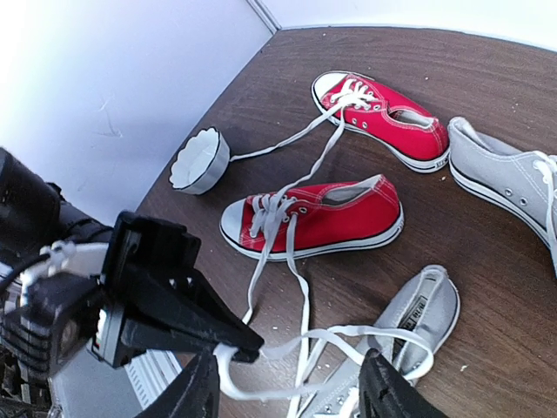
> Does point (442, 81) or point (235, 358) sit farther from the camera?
Point (442, 81)
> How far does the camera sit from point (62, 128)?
21.2 inches
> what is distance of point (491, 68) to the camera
12.8 inches
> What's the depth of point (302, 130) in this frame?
18.7 inches
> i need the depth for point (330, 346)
11.6 inches
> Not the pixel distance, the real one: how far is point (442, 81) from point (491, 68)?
3.3 inches
